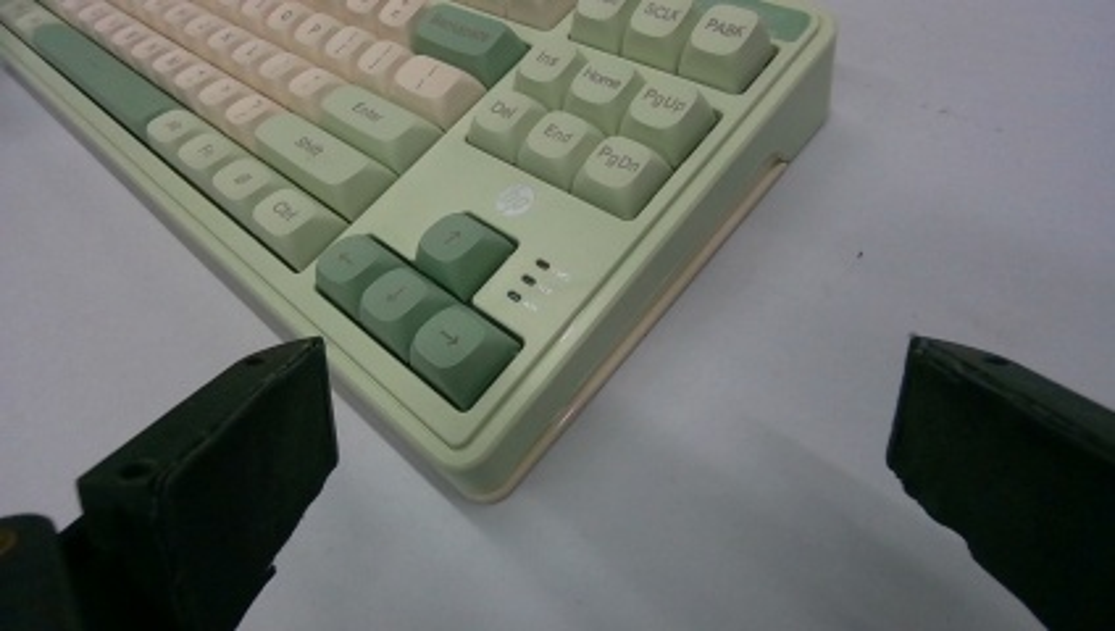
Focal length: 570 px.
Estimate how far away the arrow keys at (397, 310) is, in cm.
12.8
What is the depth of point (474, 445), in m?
0.12
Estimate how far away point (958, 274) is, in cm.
13.7
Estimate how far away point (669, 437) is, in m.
0.13
